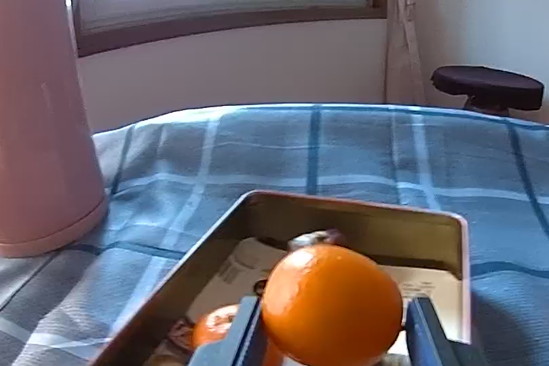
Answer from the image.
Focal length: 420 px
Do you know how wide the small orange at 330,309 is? 1.5 in
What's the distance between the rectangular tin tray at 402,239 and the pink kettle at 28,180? 11.7 in
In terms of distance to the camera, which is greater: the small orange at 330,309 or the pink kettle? The pink kettle
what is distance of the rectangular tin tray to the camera 10.9 in
